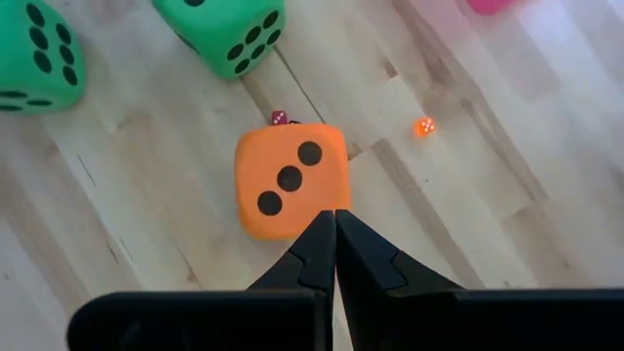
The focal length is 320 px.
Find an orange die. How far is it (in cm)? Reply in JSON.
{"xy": [291, 166], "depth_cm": 21.8}
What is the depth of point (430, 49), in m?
0.306
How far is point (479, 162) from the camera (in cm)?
30.1
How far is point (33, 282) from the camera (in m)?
0.285
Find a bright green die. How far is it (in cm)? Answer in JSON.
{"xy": [230, 29], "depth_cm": 22.7}
